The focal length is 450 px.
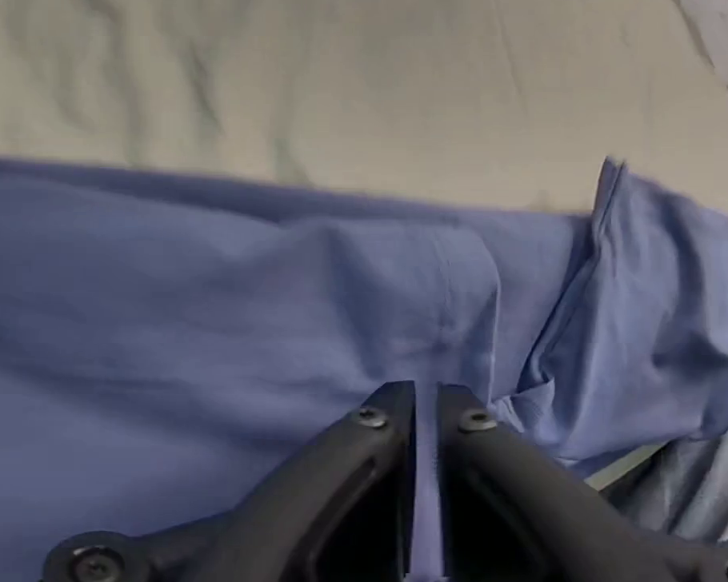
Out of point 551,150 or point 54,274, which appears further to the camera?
point 551,150

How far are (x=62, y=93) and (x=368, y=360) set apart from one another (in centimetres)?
13.6

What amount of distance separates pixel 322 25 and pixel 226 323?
13.0cm

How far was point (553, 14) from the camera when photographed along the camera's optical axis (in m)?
0.27

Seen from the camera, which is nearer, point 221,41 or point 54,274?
point 54,274

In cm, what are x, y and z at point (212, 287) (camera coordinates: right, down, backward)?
(-4.5, 0.0, -13.3)

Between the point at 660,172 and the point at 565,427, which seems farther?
the point at 660,172

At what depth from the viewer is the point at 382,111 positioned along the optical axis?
0.18 meters

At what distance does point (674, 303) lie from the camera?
207 mm

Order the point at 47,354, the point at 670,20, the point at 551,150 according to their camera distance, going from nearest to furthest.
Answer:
the point at 47,354, the point at 551,150, the point at 670,20

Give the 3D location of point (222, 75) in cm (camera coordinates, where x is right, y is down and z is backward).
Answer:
(-5.4, -7.6, -14.9)

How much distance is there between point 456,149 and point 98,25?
0.530 ft

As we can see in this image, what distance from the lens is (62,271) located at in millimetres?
114

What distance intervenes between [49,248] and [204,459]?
0.247 ft

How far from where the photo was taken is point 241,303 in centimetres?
13.7

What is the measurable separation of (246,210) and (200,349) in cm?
4.6

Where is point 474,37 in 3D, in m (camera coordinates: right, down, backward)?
(0.059, -0.140, -0.219)

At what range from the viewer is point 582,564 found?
54 mm

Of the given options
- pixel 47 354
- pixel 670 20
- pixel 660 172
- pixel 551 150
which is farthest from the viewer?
pixel 670 20

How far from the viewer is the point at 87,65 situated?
0.12 metres

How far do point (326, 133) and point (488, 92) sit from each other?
0.10m

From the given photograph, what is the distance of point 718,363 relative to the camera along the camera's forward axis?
0.691 feet

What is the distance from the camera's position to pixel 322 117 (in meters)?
0.17
